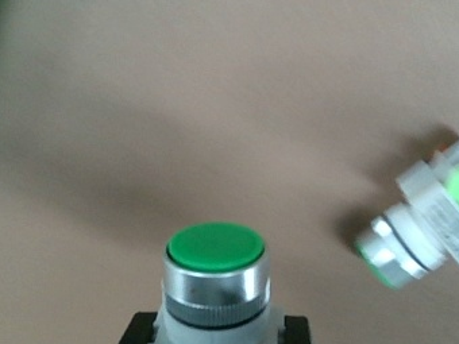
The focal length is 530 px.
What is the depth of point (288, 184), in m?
0.227
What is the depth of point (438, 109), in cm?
21.2
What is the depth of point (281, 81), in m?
0.214
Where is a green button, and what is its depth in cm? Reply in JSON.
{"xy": [213, 248], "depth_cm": 13.5}
